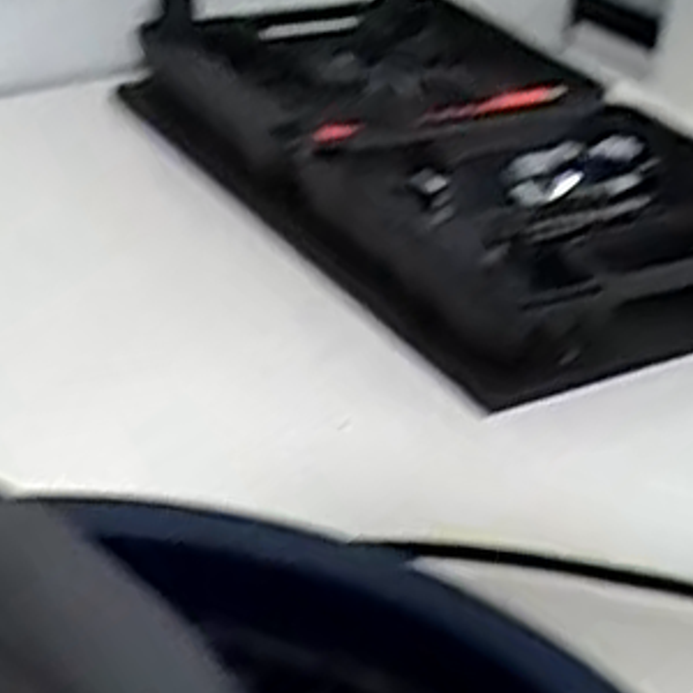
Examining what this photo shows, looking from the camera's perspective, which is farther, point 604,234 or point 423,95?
point 423,95

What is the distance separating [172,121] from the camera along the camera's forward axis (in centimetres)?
74.7

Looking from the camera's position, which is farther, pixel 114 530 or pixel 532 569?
pixel 532 569

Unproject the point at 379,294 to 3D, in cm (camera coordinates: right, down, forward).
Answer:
(1.4, -2.2, 61.6)

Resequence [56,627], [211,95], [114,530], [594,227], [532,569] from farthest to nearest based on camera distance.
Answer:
[211,95] > [594,227] > [532,569] > [114,530] > [56,627]

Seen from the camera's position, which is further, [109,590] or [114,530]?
[114,530]

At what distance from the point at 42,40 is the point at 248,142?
15.0 cm

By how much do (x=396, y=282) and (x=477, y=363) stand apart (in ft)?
0.210

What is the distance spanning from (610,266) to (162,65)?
0.969ft

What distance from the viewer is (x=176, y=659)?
0.304m

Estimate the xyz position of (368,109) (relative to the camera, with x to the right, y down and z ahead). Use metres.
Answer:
(0.012, -0.123, 0.759)

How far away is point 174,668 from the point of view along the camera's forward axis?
300 millimetres

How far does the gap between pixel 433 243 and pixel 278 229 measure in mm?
83

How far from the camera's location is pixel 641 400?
54.6cm

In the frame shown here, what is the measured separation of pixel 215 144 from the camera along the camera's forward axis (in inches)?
28.18

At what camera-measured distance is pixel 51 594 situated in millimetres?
290

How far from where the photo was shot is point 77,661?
277 millimetres

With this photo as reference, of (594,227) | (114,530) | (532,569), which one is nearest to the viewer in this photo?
(114,530)

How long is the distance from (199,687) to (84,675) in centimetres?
3.4

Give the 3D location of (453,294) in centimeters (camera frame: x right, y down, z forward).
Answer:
(4.5, -2.1, 59.1)

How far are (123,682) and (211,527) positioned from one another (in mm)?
68

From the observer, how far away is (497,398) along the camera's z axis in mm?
565

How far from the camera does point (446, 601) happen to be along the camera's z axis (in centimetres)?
33.2
